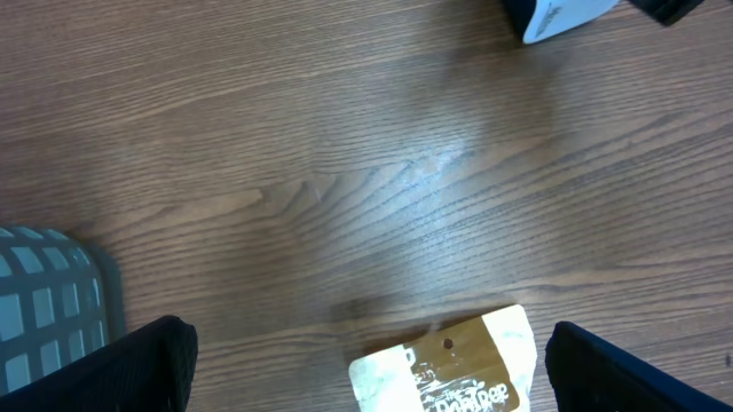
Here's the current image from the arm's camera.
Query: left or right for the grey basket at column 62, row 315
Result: Left.
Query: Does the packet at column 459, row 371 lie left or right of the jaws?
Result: Right.
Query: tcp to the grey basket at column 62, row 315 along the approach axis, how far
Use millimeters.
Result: 107 millimeters.
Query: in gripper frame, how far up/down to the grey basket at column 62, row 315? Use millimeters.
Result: 92 millimeters down.
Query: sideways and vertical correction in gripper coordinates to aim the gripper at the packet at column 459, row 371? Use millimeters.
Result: 68 millimeters right and 155 millimeters down.
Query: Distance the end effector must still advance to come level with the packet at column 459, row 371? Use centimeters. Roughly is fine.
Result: 12 centimeters.
